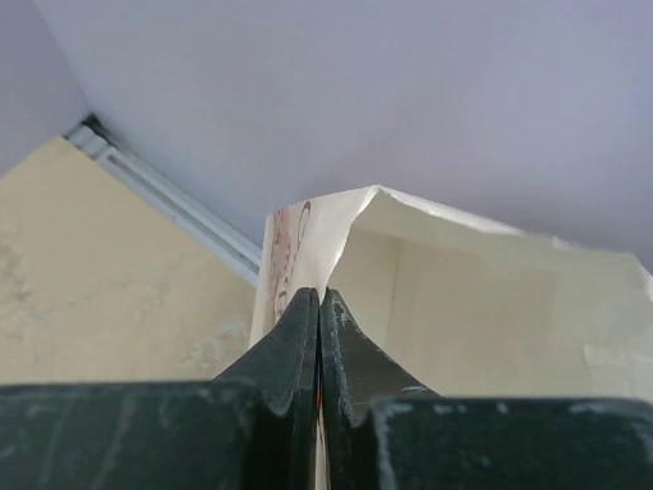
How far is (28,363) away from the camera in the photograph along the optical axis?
1.839 feet

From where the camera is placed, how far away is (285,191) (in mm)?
504

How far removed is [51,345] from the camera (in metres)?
0.570

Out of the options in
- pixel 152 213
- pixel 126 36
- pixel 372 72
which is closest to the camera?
pixel 372 72

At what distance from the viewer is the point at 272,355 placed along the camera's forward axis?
93 mm

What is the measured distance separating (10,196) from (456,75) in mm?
624

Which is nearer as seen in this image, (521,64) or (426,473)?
(426,473)

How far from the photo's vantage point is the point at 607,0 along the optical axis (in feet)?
0.646

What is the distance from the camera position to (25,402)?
0.033 meters

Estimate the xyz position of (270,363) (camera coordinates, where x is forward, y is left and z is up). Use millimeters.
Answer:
(89, 10, -21)

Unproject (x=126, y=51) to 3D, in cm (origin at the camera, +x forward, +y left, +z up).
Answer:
(51.2, 20.6, 19.8)

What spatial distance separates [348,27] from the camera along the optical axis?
290mm

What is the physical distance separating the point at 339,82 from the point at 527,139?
126 mm

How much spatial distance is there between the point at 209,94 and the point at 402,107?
0.218 meters

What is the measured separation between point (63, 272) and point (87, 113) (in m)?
0.261

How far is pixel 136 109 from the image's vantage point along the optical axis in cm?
61.3

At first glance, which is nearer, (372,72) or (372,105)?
(372,72)

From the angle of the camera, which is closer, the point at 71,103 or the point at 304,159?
the point at 304,159

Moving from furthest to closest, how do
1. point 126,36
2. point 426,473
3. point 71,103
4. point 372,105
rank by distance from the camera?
point 71,103 → point 126,36 → point 372,105 → point 426,473

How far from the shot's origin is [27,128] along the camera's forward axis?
2.191ft

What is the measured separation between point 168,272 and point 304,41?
379 millimetres

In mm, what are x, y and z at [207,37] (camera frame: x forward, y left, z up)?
(393, 94, 163)

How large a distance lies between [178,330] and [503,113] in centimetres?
44.3
